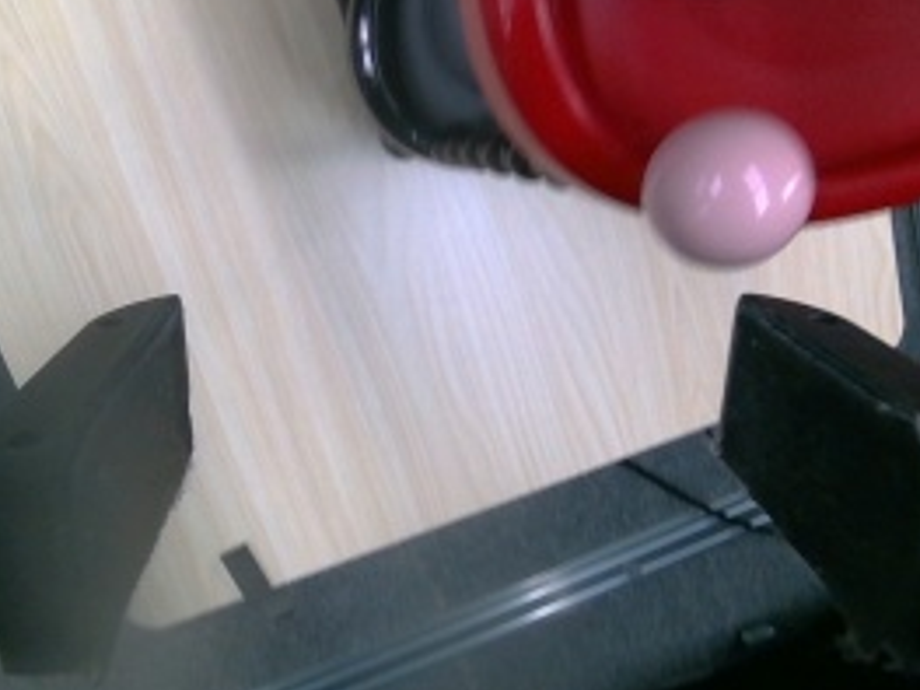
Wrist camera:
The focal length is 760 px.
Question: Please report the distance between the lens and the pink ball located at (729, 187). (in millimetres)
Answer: I'd estimate 142 millimetres.

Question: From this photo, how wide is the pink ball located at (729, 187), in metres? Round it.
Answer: About 0.03 metres.

